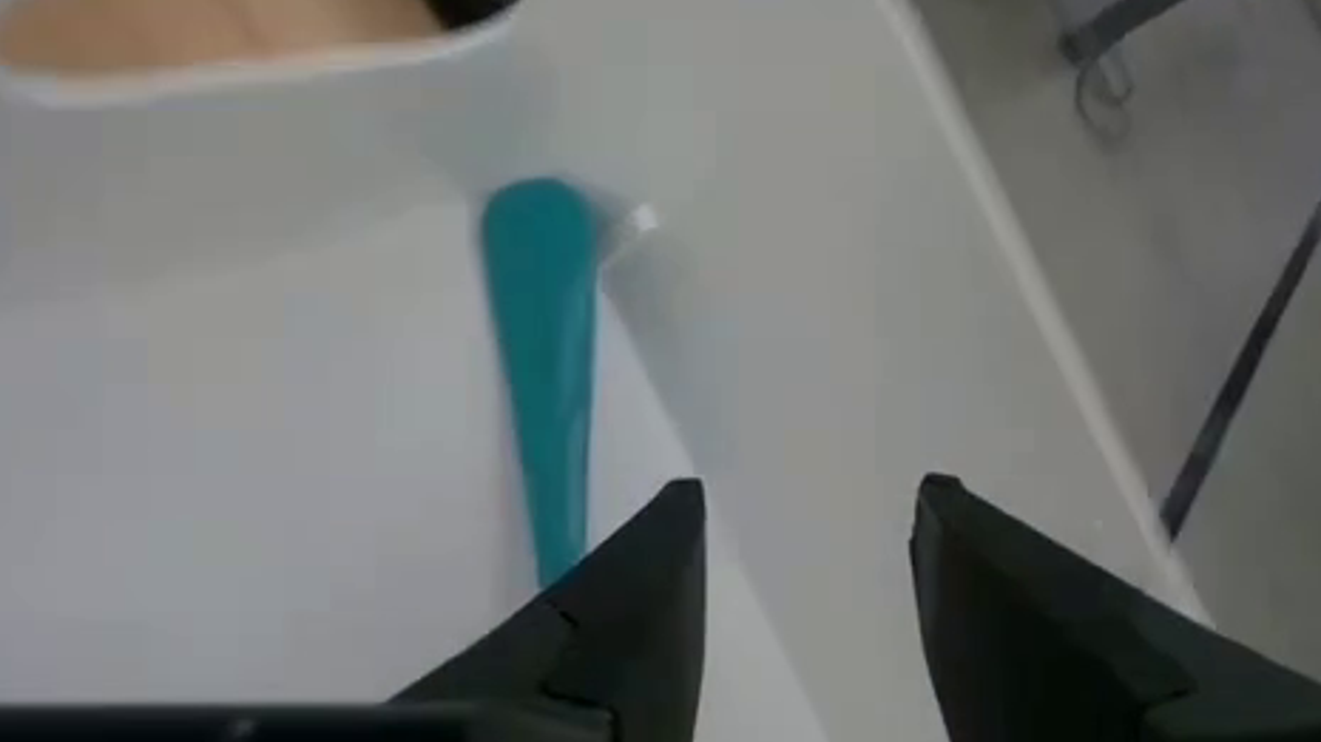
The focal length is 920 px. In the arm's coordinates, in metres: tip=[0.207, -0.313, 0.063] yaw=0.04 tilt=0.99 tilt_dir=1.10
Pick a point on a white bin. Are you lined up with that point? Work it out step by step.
White bin: at (174, 479)
Going straight down, the gripper lands at: (578, 595)
Error right in the picture: about -0.062 m
Error up in the picture: about 0.008 m
Picture right, in the arm's axes = (cos(yaw), sin(yaw)) = (cos(0.04), sin(0.04)) = (0.999, 0.040)
Picture up, in the arm's axes = (-sin(yaw), cos(yaw)) = (-0.040, 0.999)
Move = error right * picture right + error up * picture up = -0.062 * (0.999, 0.040) + 0.008 * (-0.040, 0.999) = (-0.062, 0.006) m
Goal = tip + move = (0.207, -0.313) + (-0.062, 0.006) = (0.145, -0.307) m
Length of the move = sqrt((-0.062)^2 + 0.006^2) = 0.062 m
Lined up (within 0.02 m)? 0.062 >= 0.02, so no
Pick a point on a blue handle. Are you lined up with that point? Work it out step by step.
Blue handle: at (541, 211)
Going straight down, the gripper lands at: (578, 595)
Error right in the picture: about -0.020 m
Error up in the picture: about 0.063 m
Picture right, in the arm's axes = (cos(yaw), sin(yaw)) = (cos(0.04), sin(0.04)) = (0.999, 0.040)
Picture up, in the arm's axes = (-sin(yaw), cos(yaw)) = (-0.040, 0.999)
Move = error right * picture right + error up * picture up = -0.020 * (0.999, 0.040) + 0.063 * (-0.040, 0.999) = (-0.023, 0.062) m
Goal = tip + move = (0.207, -0.313) + (-0.023, 0.062) = (0.184, -0.251) m
Length of the move = sqrt((-0.023)^2 + 0.062^2) = 0.066 m
Lined up (within 0.02 m)? 0.066 >= 0.02, so no
